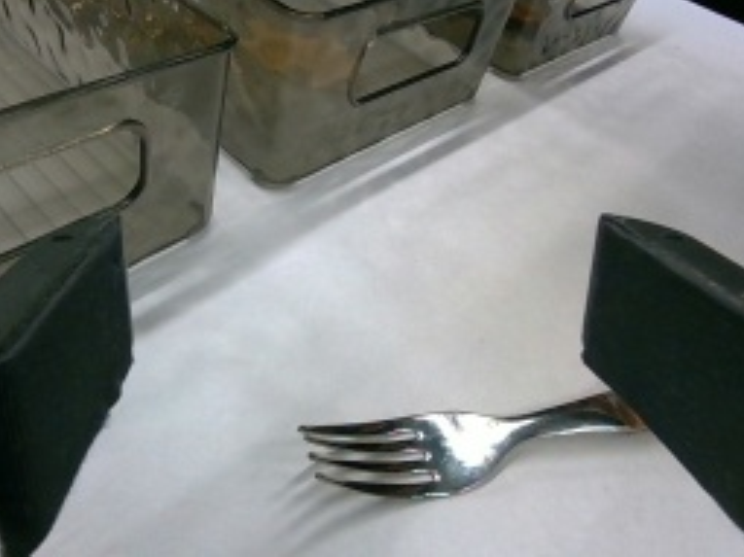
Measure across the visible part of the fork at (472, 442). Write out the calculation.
Real size ≈ 2.2 cm
Opposite edges: (469, 413), (477, 486)
Size in pixels = √((477 − 469)² + (486 − 413)²) = 73 px
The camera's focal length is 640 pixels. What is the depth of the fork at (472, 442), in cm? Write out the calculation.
Depth = focal length × real size ÷ size in pixels = 640 × 2.2 ÷ 73 = 19.3 cm
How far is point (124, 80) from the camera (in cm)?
16.1
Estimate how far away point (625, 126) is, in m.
0.346
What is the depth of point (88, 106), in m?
0.157
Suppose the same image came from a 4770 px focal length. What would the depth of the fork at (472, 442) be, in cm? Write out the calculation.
Depth = focal length × real size ÷ size in pixels = 4770 × 2.2 ÷ 73 = 143.8 cm
